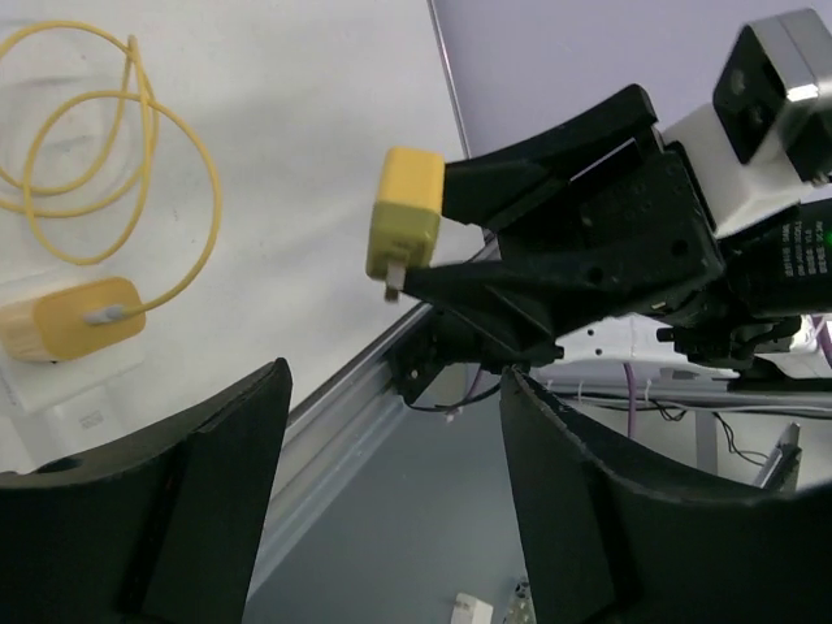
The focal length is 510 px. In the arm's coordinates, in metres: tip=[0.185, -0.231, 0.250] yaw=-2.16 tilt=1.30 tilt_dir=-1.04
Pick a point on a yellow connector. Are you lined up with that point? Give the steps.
Yellow connector: at (408, 200)
Going straight down, the gripper lands at: (93, 381)
Gap right in the picture ~ 0.031 m
Gap up in the picture ~ 0.069 m
Picture right, in the arm's axes = (cos(yaw), sin(yaw)) = (cos(-2.16), sin(-2.16)) = (-0.556, -0.831)
Picture up, in the arm's axes = (-sin(yaw), cos(yaw)) = (0.831, -0.556)
Move = gap right * picture right + gap up * picture up = 0.031 * (-0.556, -0.831) + 0.069 * (0.831, -0.556) = (0.040, -0.064) m
Goal = tip + move = (0.185, -0.231) + (0.040, -0.064) = (0.225, -0.295) m
Length of the move = sqrt(0.040**2 + (-0.064)**2) = 0.075 m
Lined up (within 0.02 m)? 0.075 >= 0.02, so no
